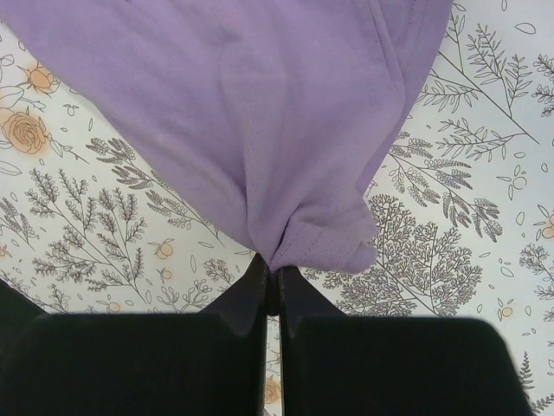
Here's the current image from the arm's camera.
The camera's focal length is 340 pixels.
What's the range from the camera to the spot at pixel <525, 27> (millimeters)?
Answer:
184
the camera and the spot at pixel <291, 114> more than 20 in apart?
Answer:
no
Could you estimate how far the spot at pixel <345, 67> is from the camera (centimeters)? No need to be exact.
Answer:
18
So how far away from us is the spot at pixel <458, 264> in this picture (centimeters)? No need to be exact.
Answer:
23
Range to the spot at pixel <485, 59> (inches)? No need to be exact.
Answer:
8
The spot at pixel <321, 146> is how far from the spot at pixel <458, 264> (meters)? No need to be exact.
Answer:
0.13
